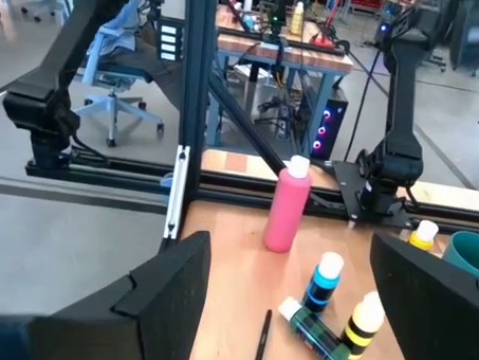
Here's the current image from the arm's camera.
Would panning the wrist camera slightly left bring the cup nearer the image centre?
no
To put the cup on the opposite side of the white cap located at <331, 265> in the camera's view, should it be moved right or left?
left
